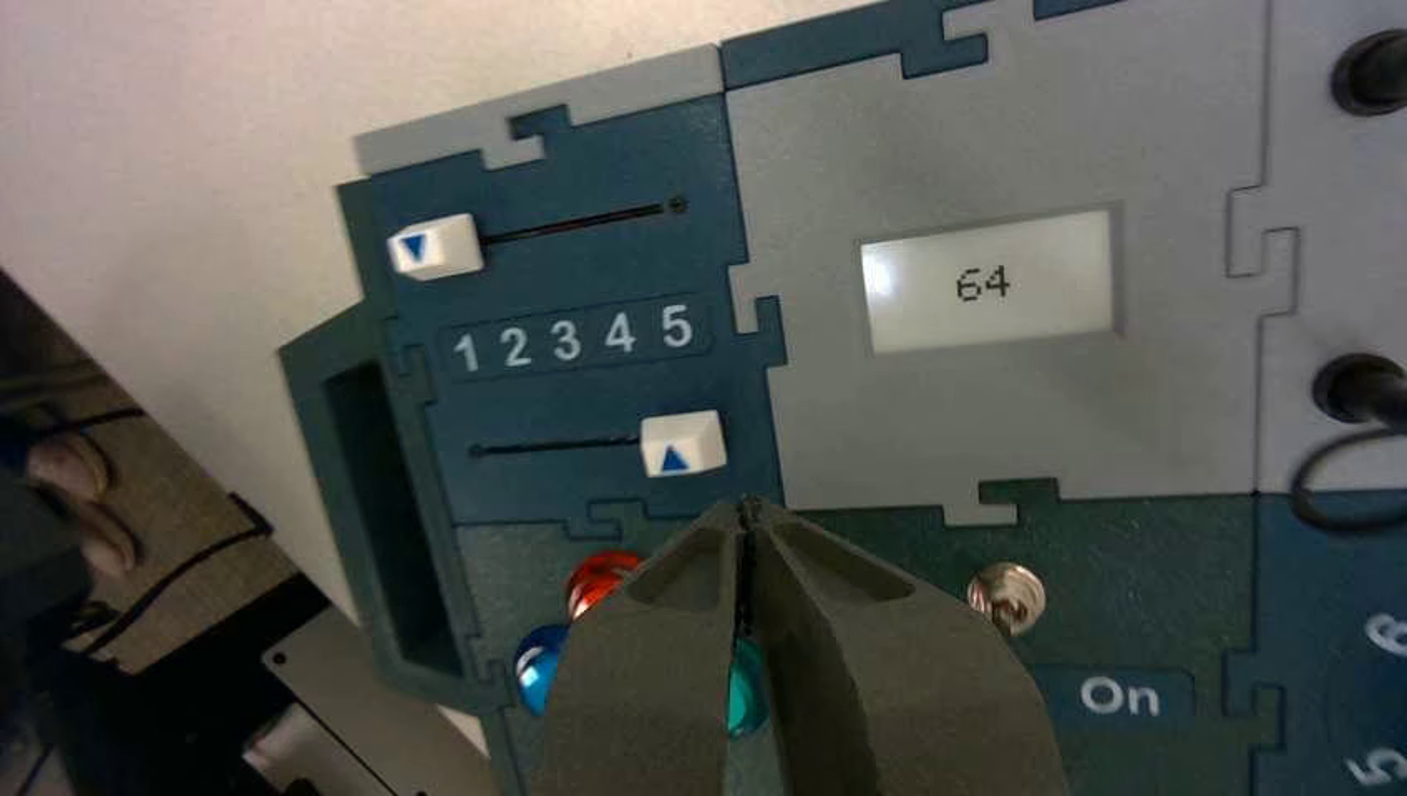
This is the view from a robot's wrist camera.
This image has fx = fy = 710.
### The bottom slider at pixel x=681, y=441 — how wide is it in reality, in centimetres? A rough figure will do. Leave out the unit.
2

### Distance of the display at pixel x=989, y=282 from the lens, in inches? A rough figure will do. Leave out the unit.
6

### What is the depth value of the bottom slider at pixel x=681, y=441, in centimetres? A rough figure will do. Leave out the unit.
16

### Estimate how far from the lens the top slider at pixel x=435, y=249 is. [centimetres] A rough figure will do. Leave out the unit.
17

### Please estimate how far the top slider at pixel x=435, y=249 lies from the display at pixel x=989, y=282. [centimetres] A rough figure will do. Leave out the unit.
13

